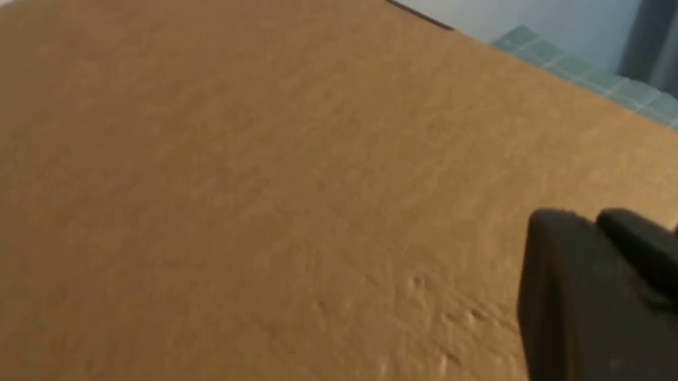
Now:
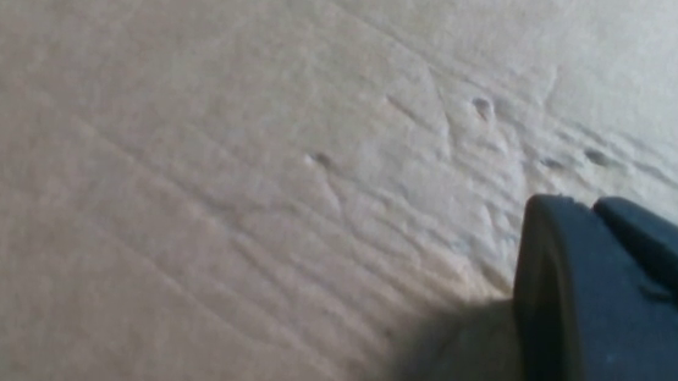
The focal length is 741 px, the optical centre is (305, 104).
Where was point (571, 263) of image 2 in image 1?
on the gripper
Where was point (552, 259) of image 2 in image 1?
on the gripper
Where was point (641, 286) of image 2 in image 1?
on the gripper
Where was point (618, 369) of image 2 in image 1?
on the gripper
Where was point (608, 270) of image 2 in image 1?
on the gripper
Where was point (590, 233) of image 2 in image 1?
on the gripper
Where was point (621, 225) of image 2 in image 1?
on the gripper
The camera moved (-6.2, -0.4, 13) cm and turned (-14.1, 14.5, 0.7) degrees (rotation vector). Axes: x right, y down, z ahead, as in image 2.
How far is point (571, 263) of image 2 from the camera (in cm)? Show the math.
Same point in image 1: it moves with the camera, so can't triangulate
Depth by eye ≈ 9.1 cm
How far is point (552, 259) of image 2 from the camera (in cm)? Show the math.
Same point in image 1: it moves with the camera, so can't triangulate
Depth by eye ≈ 9.5 cm
